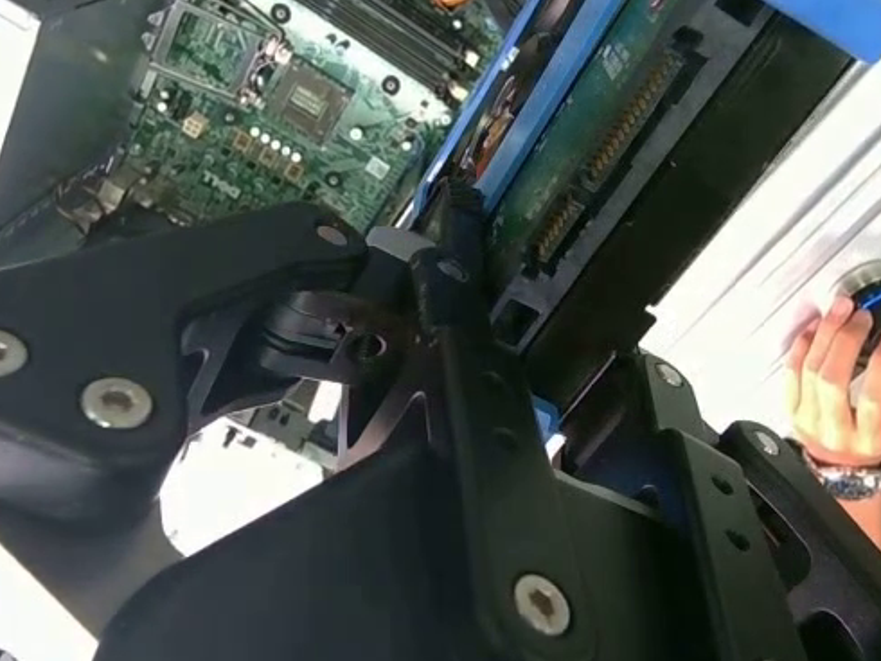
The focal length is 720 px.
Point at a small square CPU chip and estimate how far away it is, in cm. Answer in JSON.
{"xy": [306, 99], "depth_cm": 44.0}
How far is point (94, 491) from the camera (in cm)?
6.2
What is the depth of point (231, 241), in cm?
9.6
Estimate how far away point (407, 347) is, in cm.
11.0
